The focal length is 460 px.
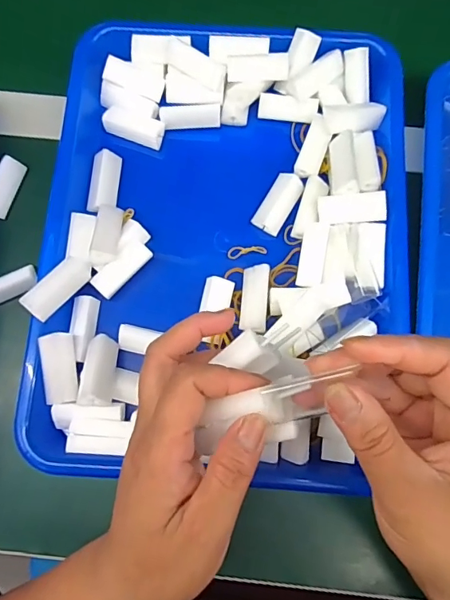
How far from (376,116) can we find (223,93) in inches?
4.61

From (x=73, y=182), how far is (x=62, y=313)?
98 millimetres

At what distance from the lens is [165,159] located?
1.226 feet

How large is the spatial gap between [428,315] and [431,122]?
146mm

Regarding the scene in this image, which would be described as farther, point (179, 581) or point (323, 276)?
point (323, 276)

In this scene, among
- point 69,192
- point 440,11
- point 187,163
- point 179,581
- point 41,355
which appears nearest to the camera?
point 179,581

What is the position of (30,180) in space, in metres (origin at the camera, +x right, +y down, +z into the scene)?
(-0.153, -0.094, 0.358)

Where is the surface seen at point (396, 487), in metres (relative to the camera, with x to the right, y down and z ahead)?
(0.069, 0.075, 0.183)

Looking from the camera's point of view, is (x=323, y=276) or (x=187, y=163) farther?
(x=187, y=163)

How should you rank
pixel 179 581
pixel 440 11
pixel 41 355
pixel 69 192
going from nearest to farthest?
1. pixel 179 581
2. pixel 41 355
3. pixel 69 192
4. pixel 440 11

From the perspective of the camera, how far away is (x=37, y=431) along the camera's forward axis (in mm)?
288

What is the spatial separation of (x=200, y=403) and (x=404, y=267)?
18.1cm

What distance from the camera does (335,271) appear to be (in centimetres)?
31.5

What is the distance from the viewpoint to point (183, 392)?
0.658 ft

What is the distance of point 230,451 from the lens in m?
0.198

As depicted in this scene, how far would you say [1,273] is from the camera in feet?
1.120

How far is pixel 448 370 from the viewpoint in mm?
184

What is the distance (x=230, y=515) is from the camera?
195 mm

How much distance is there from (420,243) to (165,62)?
236 millimetres

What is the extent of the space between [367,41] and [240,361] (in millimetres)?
275

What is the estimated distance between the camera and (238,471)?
0.642 ft

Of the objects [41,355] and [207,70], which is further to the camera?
[207,70]

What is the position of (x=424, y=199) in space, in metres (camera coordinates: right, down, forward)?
(0.142, -0.071, 0.322)
